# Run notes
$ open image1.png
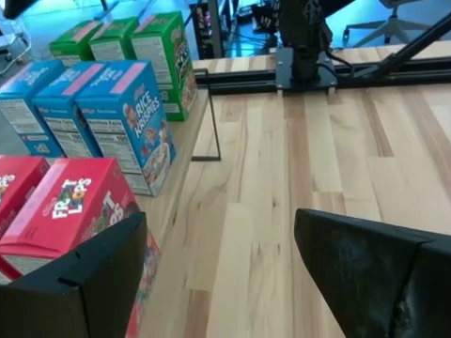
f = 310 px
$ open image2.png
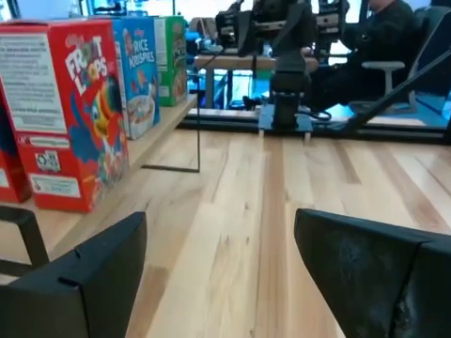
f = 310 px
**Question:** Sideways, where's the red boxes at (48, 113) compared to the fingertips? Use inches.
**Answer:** left by 3.7 inches

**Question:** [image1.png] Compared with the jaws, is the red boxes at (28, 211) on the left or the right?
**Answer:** left

